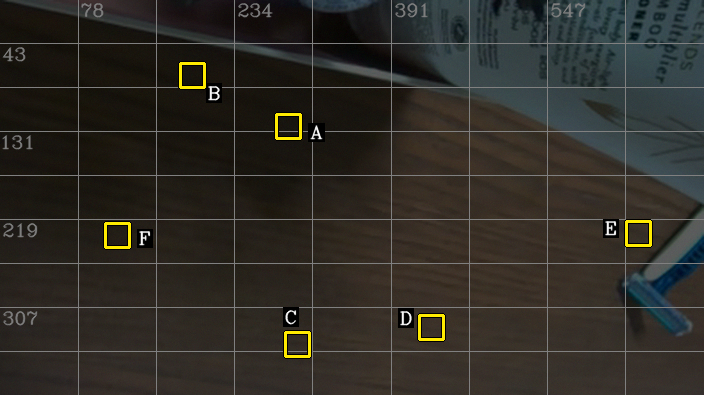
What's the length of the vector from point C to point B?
13.4 cm
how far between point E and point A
21.0 cm
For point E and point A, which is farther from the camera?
point E
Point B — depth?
22.5 cm
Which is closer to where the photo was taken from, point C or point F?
point F
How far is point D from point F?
15.9 cm
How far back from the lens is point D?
30.0 cm
